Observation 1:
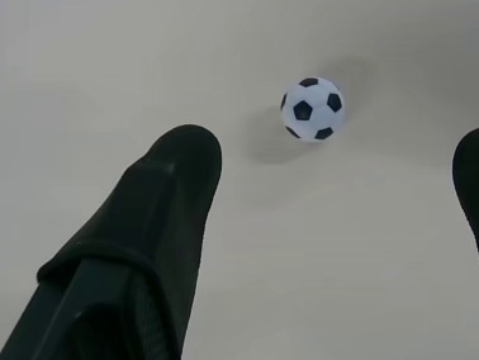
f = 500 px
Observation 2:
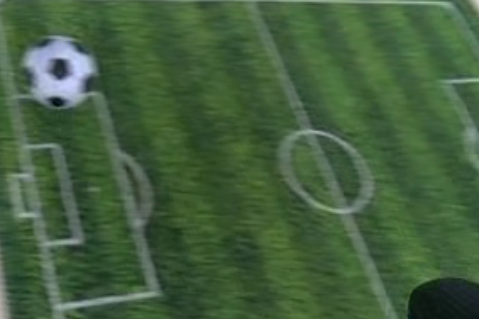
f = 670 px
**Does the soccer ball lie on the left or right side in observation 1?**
right

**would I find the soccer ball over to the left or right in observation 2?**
left

